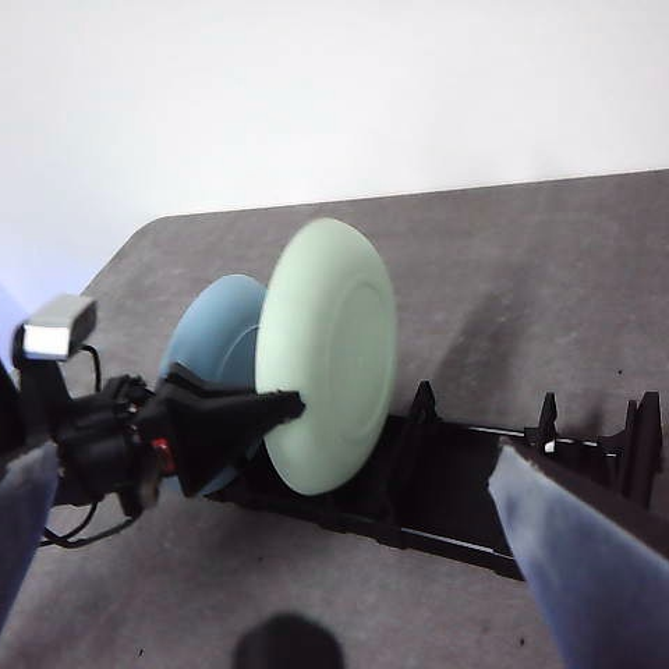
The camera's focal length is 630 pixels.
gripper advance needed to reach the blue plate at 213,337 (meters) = 0.333
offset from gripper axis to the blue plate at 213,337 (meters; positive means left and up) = (0.049, -0.106)
